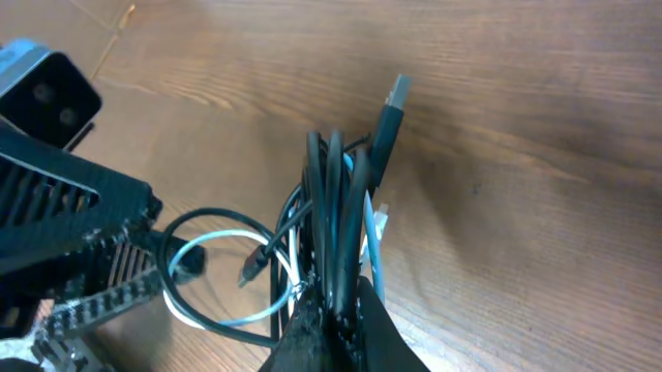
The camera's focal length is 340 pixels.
depth of the spot at [40, 180] ... 12.2 cm
distance from camera to the spot at [504, 144] ... 31.7 cm
which nearer the spot at [495, 253] or the spot at [72, 204] ... the spot at [72, 204]
depth reading for the spot at [549, 91] ... 31.4 cm
distance from camera to the spot at [397, 262] ... 32.6 cm
straight-line distance the spot at [72, 204] to the spot at [495, 253] ... 29.7 cm
range to the spot at [544, 129] ... 30.5 cm
